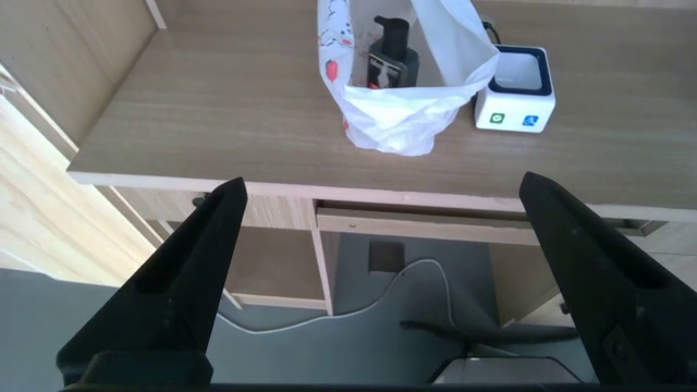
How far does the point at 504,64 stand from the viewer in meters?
0.49

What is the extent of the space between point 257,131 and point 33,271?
1104 mm

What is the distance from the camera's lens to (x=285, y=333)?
102.9 centimetres

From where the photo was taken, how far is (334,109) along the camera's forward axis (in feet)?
1.73

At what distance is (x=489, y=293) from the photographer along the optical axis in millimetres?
1092

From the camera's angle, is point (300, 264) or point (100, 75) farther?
point (300, 264)

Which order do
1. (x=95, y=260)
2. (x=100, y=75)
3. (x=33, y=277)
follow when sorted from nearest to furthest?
(x=100, y=75), (x=95, y=260), (x=33, y=277)

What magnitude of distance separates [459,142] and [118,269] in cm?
90.2

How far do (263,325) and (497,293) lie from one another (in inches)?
27.86

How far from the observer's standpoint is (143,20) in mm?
605

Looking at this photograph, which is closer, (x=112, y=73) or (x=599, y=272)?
(x=599, y=272)

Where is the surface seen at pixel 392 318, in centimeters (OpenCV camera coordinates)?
(13.6, 33.9, 105.4)

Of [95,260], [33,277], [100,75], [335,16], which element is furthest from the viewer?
[33,277]

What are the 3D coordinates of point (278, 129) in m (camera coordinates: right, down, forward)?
(-0.096, -0.105, 0.504)

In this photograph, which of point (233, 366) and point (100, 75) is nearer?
point (100, 75)

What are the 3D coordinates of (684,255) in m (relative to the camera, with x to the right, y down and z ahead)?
(0.556, 0.084, 0.582)

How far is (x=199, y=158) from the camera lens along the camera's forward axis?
47.3cm

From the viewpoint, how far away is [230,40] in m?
0.62

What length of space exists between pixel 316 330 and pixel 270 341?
0.13 metres

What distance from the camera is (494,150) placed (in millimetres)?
490

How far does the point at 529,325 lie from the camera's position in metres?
1.04

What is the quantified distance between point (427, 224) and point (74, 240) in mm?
763

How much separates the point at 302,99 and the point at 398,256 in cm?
74.0
